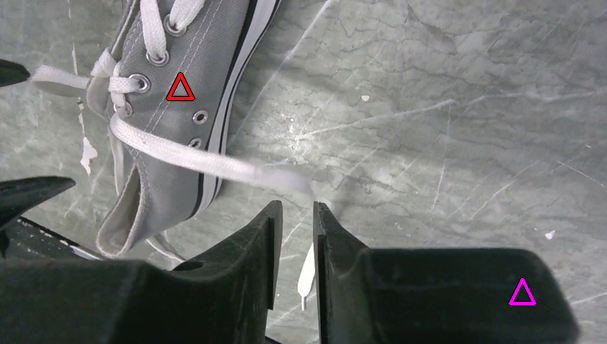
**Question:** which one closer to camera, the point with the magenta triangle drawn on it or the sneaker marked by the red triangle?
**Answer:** Looks like the point with the magenta triangle drawn on it.

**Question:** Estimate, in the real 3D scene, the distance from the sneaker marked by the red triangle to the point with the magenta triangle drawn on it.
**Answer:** Approximately 15.5 centimetres.

